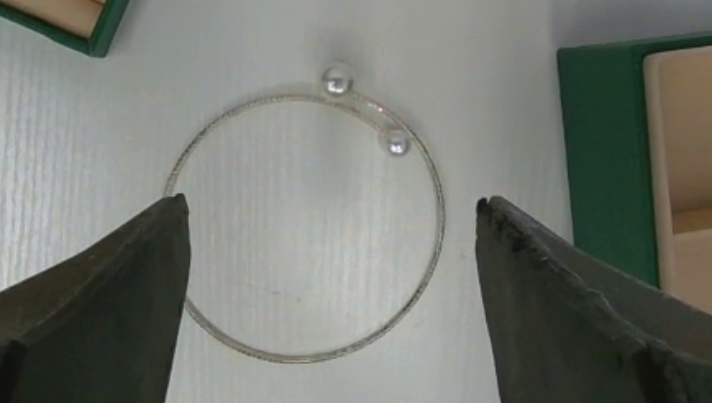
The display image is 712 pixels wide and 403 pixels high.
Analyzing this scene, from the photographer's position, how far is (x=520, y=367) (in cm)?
11.6

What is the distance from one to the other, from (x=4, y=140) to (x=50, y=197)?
2.7 centimetres

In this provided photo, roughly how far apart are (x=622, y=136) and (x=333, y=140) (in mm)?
106

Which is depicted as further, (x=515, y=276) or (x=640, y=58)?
(x=640, y=58)

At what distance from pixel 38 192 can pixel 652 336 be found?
240 mm

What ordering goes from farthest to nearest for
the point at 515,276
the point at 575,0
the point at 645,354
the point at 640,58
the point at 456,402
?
the point at 456,402, the point at 575,0, the point at 640,58, the point at 515,276, the point at 645,354

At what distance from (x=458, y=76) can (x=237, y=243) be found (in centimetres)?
11.0

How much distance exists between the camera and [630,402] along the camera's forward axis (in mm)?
74

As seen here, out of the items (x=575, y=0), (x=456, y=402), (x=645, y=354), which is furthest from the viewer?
(x=456, y=402)

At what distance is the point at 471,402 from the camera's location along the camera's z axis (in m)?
0.309

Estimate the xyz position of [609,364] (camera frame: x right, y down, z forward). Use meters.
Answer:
(0.027, 0.017, 0.079)

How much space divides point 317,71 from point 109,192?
0.092m

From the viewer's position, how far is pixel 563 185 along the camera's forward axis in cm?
29.8

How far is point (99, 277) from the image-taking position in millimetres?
98

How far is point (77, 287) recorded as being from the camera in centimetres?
9.5

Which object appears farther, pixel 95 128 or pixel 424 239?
pixel 424 239

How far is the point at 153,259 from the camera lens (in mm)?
118

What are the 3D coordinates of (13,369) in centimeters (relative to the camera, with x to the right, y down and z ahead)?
(-3.3, 1.6, 7.0)

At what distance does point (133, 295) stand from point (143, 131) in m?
0.170

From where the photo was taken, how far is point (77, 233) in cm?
26.9

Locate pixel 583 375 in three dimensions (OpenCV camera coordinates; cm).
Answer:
(2.7, 2.1, 8.7)

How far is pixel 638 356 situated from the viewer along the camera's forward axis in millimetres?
72

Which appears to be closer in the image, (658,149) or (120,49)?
(658,149)
